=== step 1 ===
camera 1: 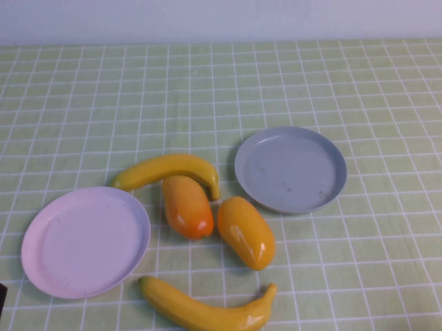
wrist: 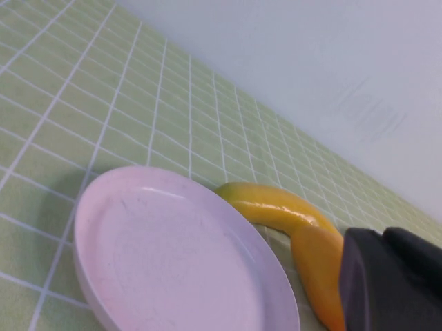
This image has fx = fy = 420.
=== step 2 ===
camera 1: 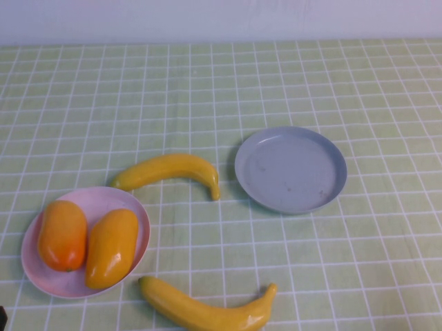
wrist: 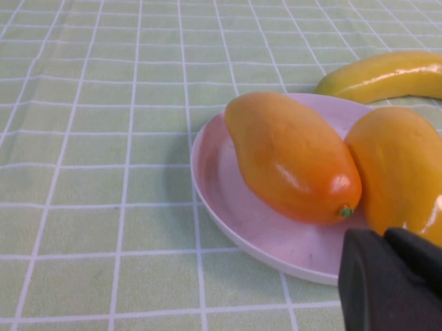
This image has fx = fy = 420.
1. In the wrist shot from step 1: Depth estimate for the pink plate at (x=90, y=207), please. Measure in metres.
Roughly 0.294 m
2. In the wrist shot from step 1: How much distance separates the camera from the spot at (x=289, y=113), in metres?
Roughly 0.825 m
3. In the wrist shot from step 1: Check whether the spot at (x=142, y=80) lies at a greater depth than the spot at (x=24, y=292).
Yes
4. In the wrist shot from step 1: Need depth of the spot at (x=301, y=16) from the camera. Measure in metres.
Roughly 0.719 m
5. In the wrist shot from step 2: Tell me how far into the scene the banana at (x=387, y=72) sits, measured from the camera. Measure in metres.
Roughly 0.388 m
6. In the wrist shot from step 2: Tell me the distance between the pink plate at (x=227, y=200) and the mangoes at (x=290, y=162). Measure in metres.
Roughly 0.067 m
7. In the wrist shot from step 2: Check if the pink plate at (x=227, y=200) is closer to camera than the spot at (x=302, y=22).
Yes
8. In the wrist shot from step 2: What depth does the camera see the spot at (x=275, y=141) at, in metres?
Roughly 0.248 m
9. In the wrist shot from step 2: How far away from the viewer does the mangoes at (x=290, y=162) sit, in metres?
Roughly 0.239 m
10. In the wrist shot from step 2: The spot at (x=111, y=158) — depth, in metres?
Roughly 0.320 m
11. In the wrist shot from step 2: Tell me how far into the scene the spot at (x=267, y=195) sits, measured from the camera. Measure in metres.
Roughly 0.247 m
